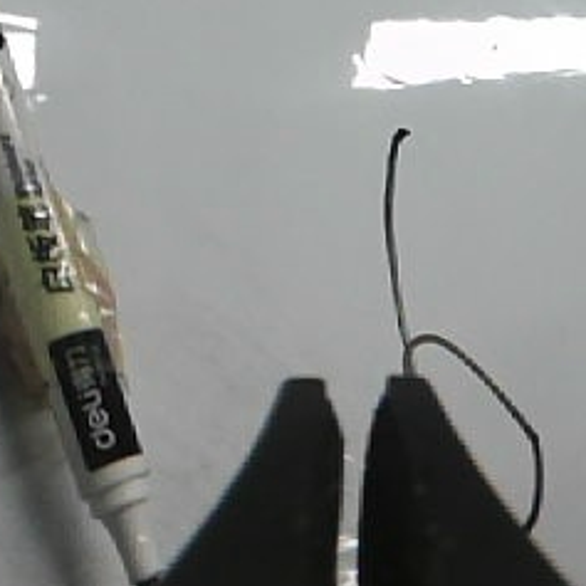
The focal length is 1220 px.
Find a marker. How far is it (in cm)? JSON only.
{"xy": [53, 297], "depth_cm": 26.3}
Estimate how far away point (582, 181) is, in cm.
44.1
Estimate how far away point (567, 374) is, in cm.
38.6
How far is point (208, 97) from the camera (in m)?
0.354
